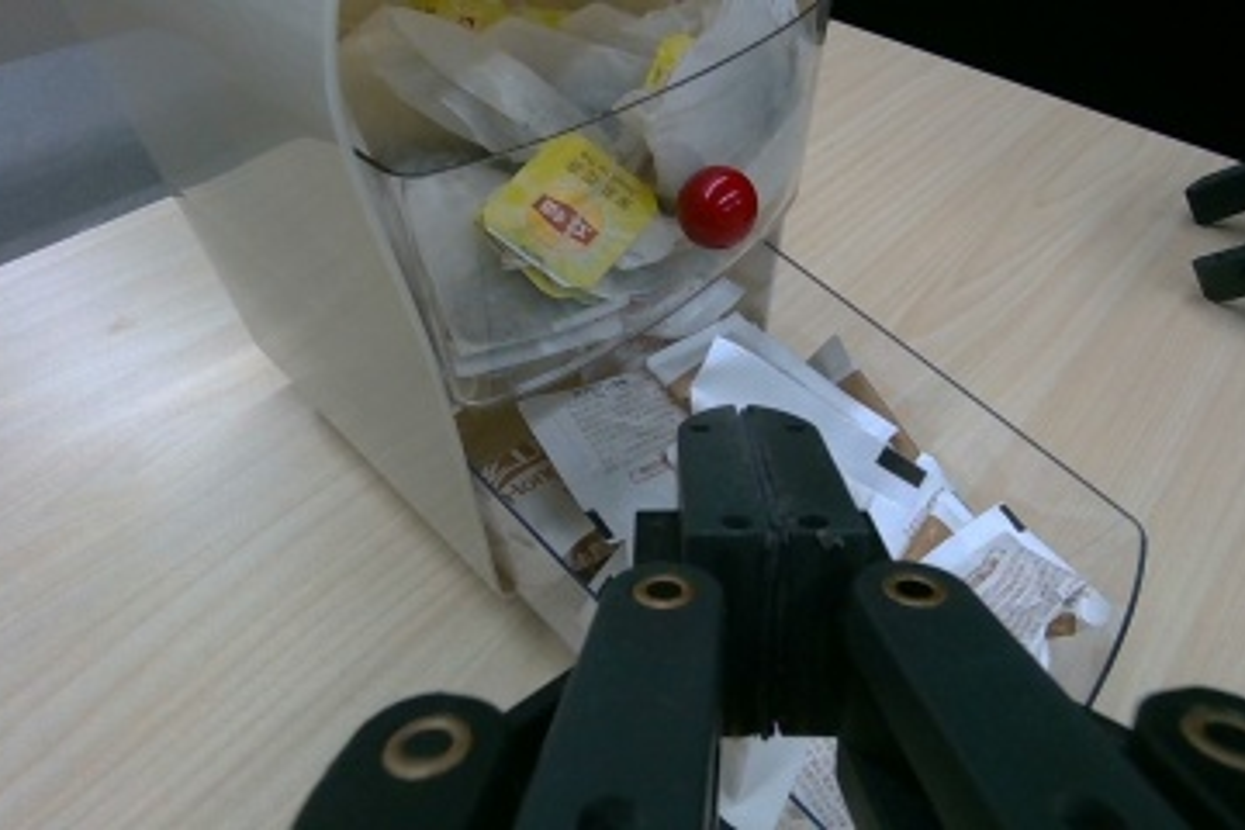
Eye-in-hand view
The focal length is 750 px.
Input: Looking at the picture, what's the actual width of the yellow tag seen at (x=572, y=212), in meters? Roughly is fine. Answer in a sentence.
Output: Side to side, the width of the yellow tag seen at (x=572, y=212) is about 0.03 meters.
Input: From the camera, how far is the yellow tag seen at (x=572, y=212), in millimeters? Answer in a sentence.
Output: The range from the camera to the yellow tag seen at (x=572, y=212) is 159 millimeters.
